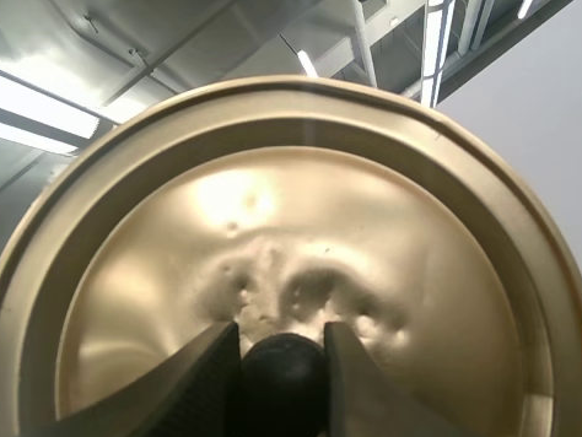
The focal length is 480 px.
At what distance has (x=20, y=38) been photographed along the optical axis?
1923 millimetres

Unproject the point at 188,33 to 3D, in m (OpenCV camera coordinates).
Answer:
(-0.449, -0.817, 2.151)

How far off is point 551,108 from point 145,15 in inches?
73.34

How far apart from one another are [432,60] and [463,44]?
1.917 feet

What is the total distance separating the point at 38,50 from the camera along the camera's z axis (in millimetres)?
1990

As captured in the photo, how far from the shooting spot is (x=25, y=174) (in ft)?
8.06

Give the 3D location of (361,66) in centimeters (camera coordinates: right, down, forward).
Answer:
(48.2, -103.1, 322.0)

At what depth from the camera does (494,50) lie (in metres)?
3.23

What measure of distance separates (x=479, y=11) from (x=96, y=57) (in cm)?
231.9

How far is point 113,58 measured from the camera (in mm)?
2126

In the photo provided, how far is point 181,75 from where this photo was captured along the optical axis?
2.37m

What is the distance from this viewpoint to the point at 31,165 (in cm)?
241.5

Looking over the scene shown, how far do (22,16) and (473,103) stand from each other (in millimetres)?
1863

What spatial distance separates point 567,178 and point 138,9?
6.264 feet

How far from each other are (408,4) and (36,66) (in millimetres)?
2046

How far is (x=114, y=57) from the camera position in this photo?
212.1 centimetres

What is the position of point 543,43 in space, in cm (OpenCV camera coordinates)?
(30.3, -21.1, 54.8)

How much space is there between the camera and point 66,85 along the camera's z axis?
7.126 feet
